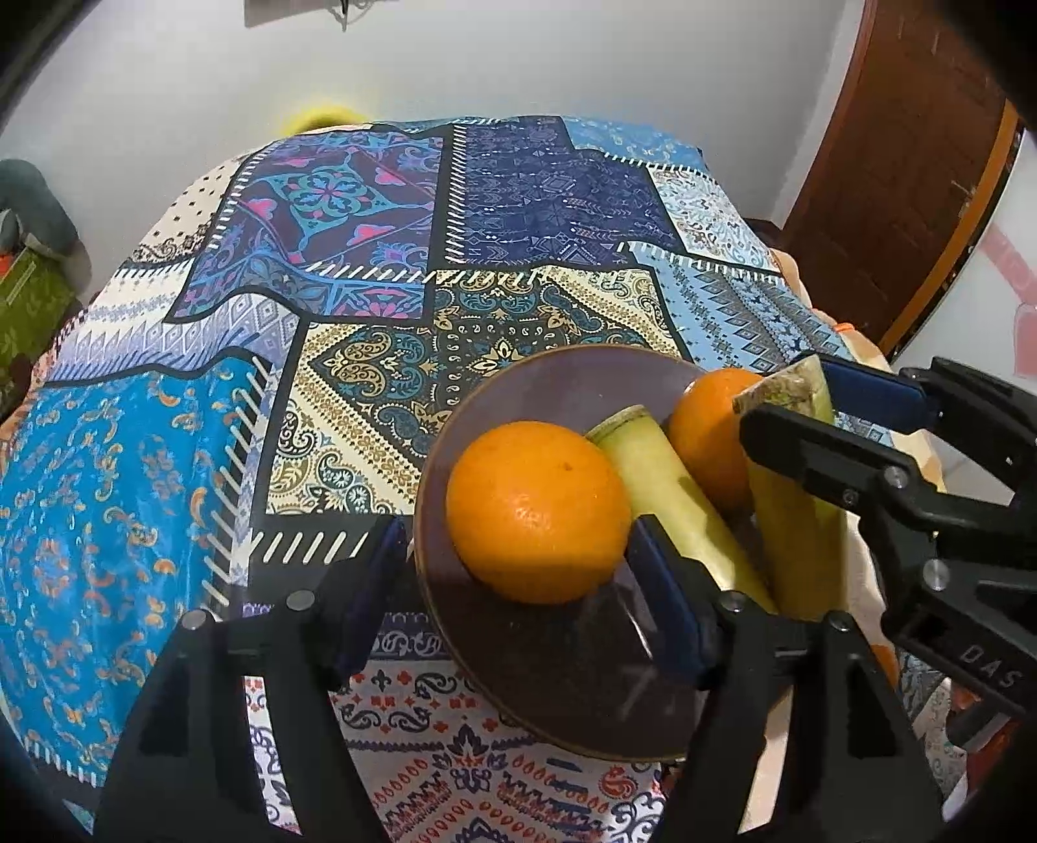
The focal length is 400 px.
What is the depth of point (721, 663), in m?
0.06
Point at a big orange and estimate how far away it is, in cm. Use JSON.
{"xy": [538, 508], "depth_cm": 10.7}
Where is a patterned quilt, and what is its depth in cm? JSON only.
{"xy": [257, 388], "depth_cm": 16.5}
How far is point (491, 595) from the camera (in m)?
0.13
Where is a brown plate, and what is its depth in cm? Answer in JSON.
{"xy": [574, 671], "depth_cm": 12.0}
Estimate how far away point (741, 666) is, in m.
0.05
